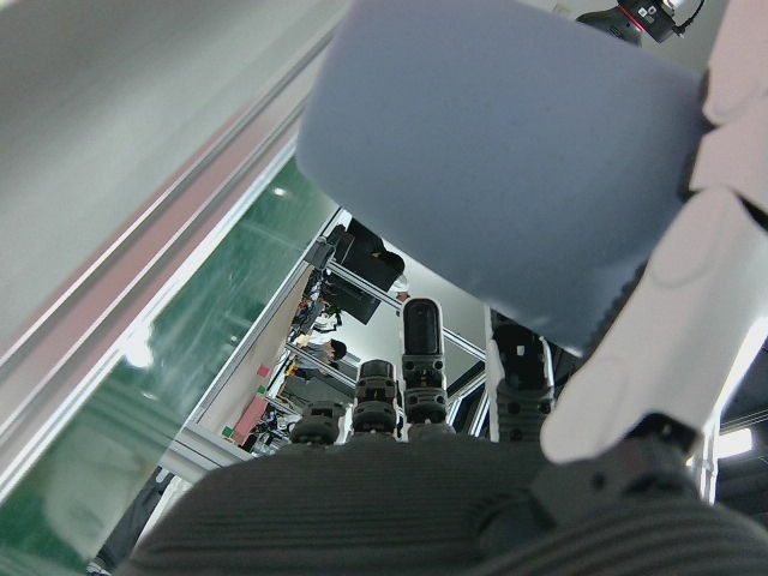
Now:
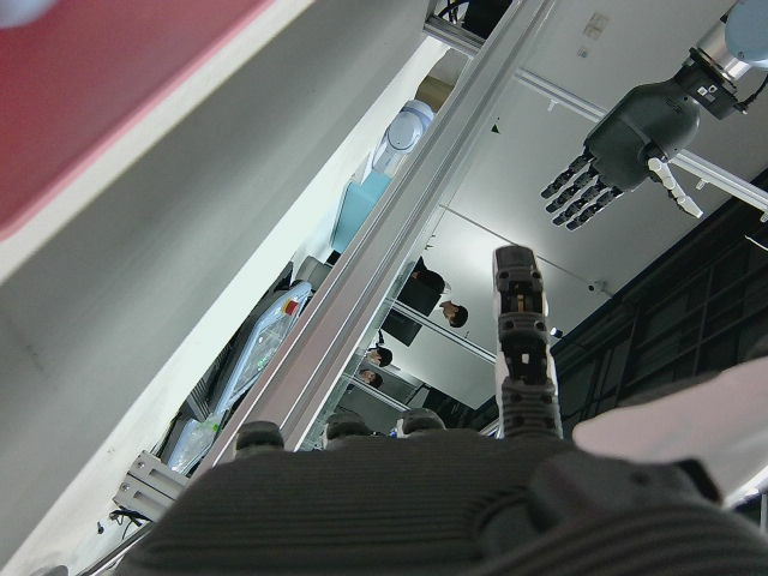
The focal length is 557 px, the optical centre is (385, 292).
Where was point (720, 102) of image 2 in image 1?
[659, 24]
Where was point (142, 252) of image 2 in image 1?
[72, 96]
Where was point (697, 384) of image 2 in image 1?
on the gripper
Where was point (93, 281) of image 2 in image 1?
[17, 108]
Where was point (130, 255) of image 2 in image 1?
[59, 93]
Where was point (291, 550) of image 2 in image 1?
on the gripper
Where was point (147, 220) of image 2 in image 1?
[77, 58]
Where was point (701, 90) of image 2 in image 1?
[641, 11]
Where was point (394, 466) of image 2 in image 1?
on the gripper
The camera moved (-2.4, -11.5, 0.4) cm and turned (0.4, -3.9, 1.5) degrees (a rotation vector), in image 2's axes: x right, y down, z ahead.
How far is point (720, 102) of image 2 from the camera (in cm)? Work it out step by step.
Match in image 1: (659, 24)
Lens distortion: small
Without the rotation = (659, 24) rotated by (-0.4, 3.9, -1.5) degrees = (699, 11)
Shift in y = 11 − 102 = -91 px
Pixels from centre = 11 − 292 = -281 px
Depth = (focal length × move down − pixels from centre × move ahead) / shift = (557 × (-11.5) − (-281) × 0.4) / (-91) = (-6405.5 − (-112.4)) / (-91) = -6293.1 / (-91) = 69.2 cm
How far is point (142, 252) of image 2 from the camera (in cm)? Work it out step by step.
Match in image 1: (72, 96)
Lens distortion: small
Without the rotation = (72, 96) rotated by (-0.4, 3.9, -1.5) degrees = (116, 115)
Shift in y = 115 − 252 = -137 px
Pixels from centre = 115 − 292 = -177 px
Depth = (focal length × move down − pixels from centre × move ahead) / shift = (557 × (-11.5) − (-177) × 0.4) / (-137) = (-6405.5 − (-70.8)) / (-137) = -6334.7 / (-137) = 46.2 cm
